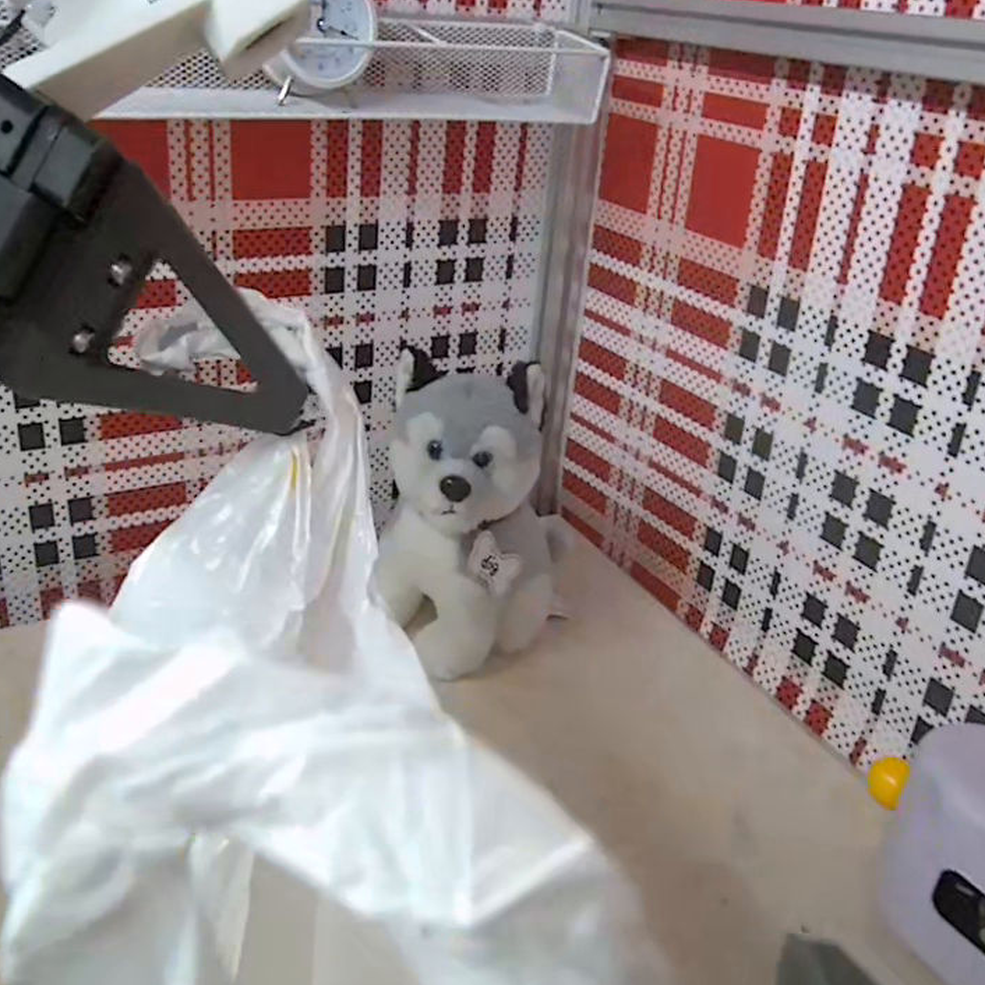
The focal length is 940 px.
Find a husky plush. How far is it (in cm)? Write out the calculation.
Location: (469, 547)
Endpoints: (458, 677), (487, 376)
Apparent size = sqrt((487 - 458)^2 + (677 - 376)^2) = 302 px
True size ≈ 22.1 cm
Depth = focal length * true size / apparent size = 940 * 22.1 / 302 = 68.8 cm
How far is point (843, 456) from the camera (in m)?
0.69
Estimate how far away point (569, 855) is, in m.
0.10
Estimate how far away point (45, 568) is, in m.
0.81
